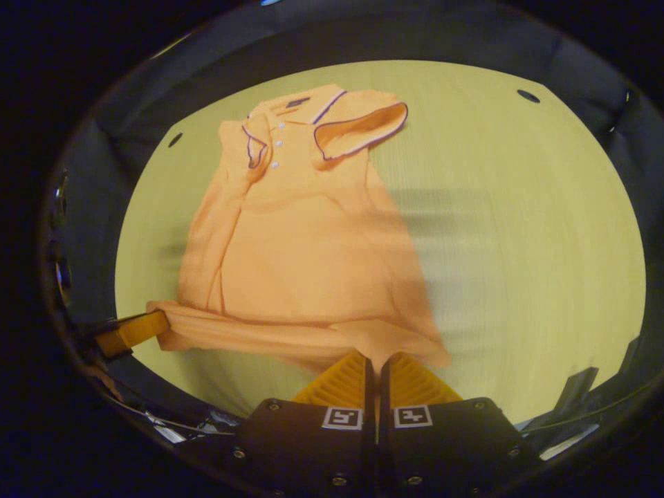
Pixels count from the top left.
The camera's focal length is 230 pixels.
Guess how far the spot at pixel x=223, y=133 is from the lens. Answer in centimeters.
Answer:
32.0 centimeters
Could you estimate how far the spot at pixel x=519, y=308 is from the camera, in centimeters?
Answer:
14.9 centimeters
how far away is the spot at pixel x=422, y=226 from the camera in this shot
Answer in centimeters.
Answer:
20.1 centimeters
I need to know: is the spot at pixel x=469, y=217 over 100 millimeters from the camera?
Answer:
yep
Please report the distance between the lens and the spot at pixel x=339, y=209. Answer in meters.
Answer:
0.227 meters
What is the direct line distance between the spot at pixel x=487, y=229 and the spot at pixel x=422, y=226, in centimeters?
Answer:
6.8 centimeters
